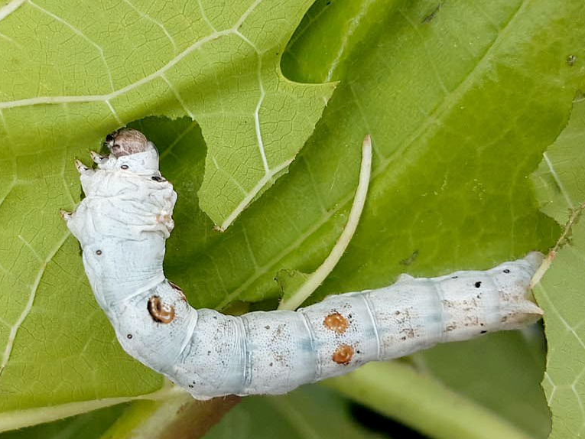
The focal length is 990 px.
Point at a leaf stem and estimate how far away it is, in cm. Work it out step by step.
Position in the image: (339, 242)
Opposite edges: (294, 309), (371, 135)
Size in pixels = √((371 - 294)² + (309 - 135)²) = 190 px
True size ≈ 2.2 cm
Distance = focal length · true size / size in pixels = 990 · 2.2 / 190 = 11.5 cm
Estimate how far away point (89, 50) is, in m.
0.101
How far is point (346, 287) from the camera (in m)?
0.117
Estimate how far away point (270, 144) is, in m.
0.107
